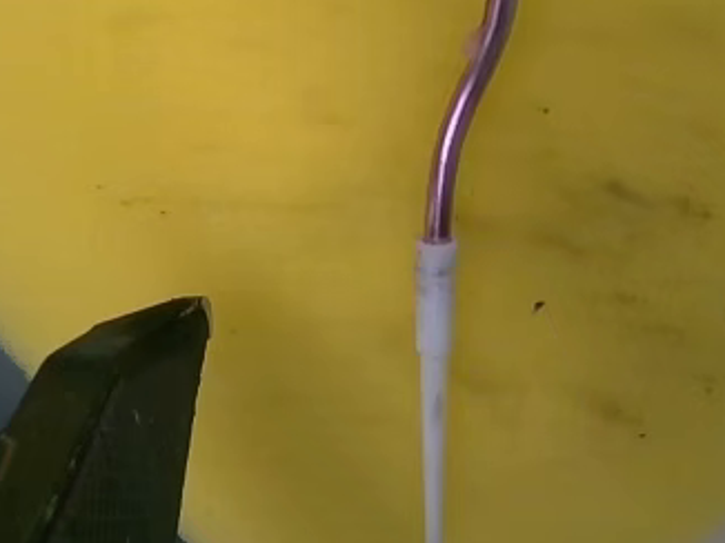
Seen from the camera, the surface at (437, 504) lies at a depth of 11.3 cm.
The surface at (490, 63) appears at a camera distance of 9.5 cm.
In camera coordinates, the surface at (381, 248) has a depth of 10.3 cm.
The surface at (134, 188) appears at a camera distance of 10.3 cm.
